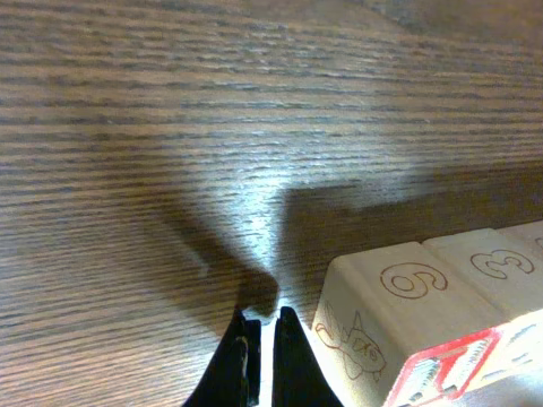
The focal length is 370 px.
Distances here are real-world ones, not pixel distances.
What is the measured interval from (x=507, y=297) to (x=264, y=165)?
0.225ft

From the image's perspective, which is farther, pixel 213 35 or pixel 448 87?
pixel 448 87

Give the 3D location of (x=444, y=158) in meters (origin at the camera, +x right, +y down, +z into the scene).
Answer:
(0.042, -0.011, 0.092)

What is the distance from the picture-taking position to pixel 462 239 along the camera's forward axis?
0.360 feet

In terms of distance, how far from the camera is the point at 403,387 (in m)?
0.08

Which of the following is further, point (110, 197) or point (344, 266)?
point (344, 266)

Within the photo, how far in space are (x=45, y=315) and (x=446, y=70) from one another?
3.76 inches

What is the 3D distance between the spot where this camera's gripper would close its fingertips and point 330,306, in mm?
23

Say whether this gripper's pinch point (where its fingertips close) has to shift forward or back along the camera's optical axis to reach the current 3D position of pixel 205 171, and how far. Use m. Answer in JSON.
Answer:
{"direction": "back", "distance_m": 0.027}

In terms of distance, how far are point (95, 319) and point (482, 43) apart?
3.92 inches

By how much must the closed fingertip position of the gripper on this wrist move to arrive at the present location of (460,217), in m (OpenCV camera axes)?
(0.061, -0.030, 0.014)

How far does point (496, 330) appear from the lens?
8.4 cm

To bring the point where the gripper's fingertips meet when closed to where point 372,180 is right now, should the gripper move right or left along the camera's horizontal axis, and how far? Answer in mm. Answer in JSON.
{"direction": "right", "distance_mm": 29}

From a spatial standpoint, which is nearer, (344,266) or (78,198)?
(78,198)

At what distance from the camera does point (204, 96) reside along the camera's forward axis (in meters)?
0.06

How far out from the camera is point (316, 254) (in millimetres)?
92

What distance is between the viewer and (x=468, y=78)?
8.2cm

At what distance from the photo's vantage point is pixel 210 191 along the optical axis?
0.07m

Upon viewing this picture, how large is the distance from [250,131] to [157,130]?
1.7cm

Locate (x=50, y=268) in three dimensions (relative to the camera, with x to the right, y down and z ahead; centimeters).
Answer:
(-4.1, 1.2, 6.5)

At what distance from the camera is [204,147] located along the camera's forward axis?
65 millimetres

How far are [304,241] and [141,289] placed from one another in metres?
0.04

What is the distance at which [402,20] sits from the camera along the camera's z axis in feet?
0.22

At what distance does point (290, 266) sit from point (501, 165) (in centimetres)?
6.5

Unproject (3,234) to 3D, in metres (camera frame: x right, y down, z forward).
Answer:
(-0.045, 0.005, 0.059)
